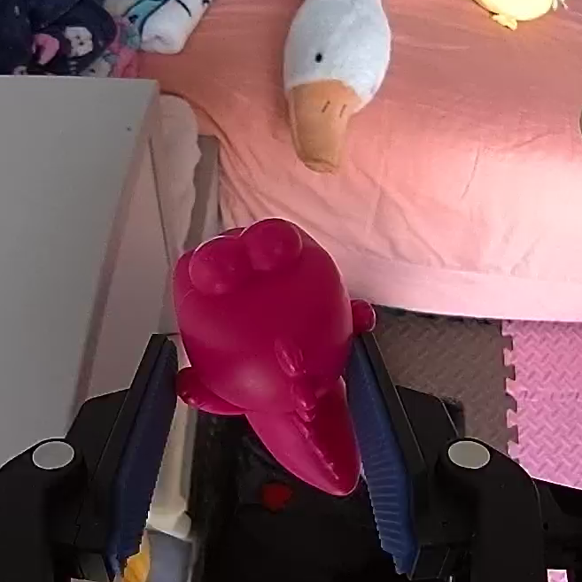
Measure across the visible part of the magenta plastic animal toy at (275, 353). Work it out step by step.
Real size: about 3.2 cm
Edge pixels: (183, 344), (346, 361)
Size in the image = sqrt((346 - 183)^2 + (361 - 344)^2) = 164 px
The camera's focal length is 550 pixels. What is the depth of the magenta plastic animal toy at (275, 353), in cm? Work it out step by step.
Depth = focal length * real size / size in the image = 550 * 3.2 / 164 = 10.7 cm
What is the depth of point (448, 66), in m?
0.77
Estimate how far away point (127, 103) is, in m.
0.28
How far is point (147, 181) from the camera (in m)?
0.30
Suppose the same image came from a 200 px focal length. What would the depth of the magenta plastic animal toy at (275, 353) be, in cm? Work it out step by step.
Depth = focal length * real size / size in the image = 200 * 3.2 / 164 = 3.9 cm
